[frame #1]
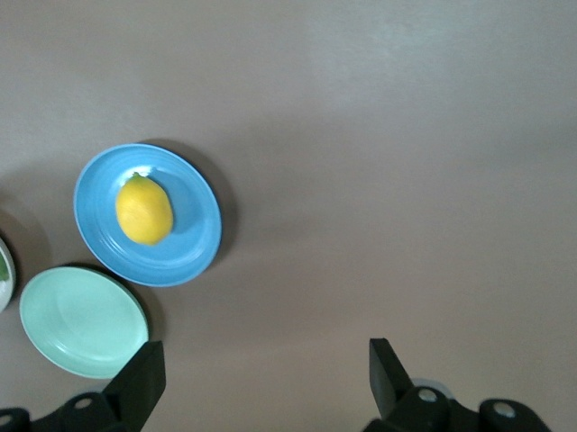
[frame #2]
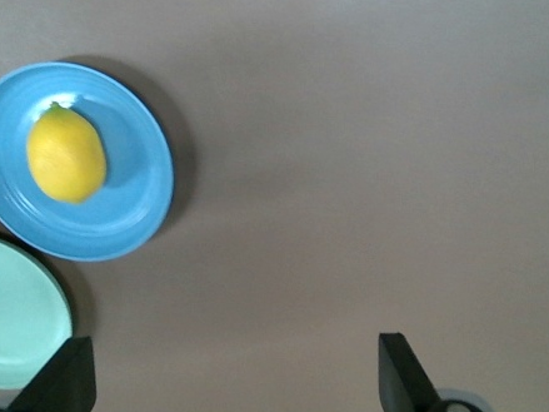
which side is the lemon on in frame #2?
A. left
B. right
A
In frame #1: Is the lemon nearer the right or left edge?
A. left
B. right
A
